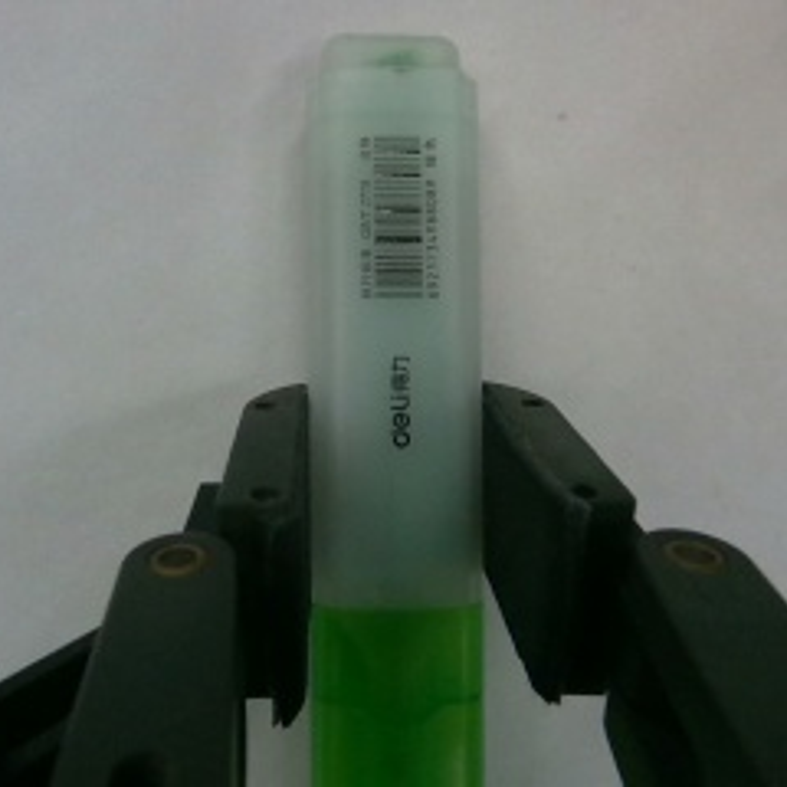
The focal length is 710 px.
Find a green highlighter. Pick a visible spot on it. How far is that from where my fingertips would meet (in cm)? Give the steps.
Where the fingertips would meet: pixel (395, 441), depth ~ 11.4 cm
Green highlighter: pixel (395, 139), depth ~ 8.6 cm
Ahead = object depth - fingertip depth = 8.6 - 11.4 = -2.8 cm
Right of the fingertips ~ -0.2 cm
Down from the fingertips ~ -3.8 cm
Total distance = sqrt(ahead**2 + right**2 + down**2) = sqrt((-2.8)**2 + (-0.2)**2 + (-3.8)**2) = 4.7 cm
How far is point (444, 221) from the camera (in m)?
0.086
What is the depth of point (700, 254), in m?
0.118
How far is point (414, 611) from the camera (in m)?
0.084
